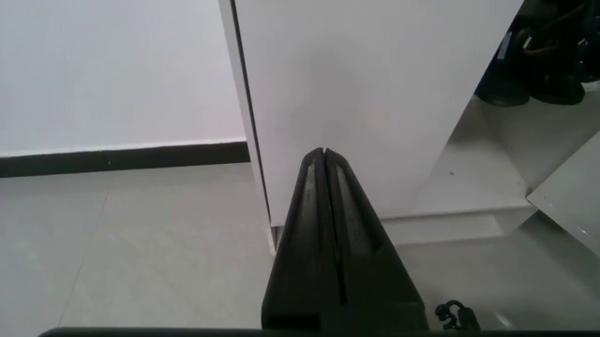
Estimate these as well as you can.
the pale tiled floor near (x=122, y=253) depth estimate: 52.8 cm
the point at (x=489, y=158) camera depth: 48.4 cm
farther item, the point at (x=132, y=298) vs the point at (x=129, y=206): The point at (x=129, y=206)
